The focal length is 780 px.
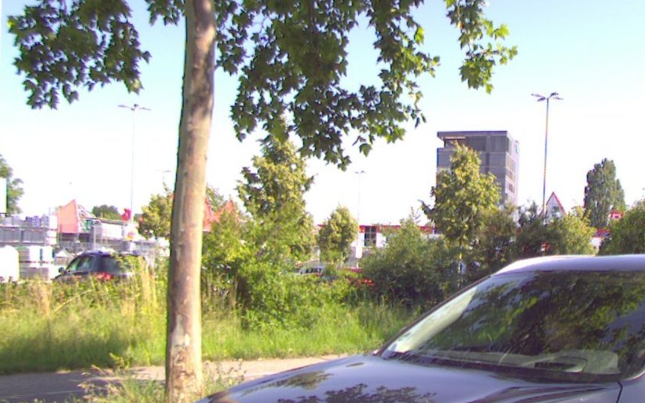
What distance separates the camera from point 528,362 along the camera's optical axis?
4.51m

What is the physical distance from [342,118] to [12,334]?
670 cm

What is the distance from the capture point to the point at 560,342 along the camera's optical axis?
4.31 m

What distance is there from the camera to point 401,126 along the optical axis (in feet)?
29.4

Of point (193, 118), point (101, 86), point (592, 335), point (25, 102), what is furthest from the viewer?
point (25, 102)

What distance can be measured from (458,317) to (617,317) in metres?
0.91

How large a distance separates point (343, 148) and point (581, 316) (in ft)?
17.5

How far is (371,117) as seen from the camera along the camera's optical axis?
8729 millimetres

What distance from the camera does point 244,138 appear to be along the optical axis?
10.6 metres

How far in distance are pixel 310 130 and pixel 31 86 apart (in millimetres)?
3218

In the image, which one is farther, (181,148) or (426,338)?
(181,148)

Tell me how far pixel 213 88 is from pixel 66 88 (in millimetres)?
3928

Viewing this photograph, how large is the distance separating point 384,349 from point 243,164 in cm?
2179

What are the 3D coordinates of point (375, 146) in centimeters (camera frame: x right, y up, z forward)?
(65, 61, 928)

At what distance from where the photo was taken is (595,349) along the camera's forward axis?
4.13m

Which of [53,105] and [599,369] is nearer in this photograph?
[599,369]

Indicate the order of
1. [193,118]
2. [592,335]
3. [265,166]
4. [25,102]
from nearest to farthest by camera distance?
[592,335] → [193,118] → [25,102] → [265,166]

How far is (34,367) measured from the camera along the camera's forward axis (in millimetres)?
11416

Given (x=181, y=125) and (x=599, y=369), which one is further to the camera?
(x=181, y=125)

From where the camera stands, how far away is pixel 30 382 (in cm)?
1038

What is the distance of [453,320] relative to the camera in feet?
13.5

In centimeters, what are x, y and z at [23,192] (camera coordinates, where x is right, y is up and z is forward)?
(-1931, 47, 5356)

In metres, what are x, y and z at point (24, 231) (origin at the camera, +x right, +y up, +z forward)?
(-24.81, -2.57, 68.82)
